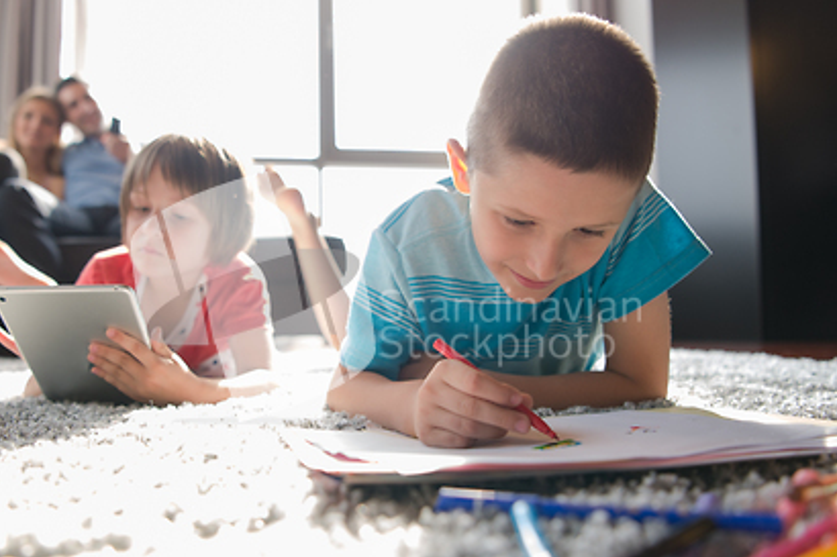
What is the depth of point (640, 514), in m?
0.29
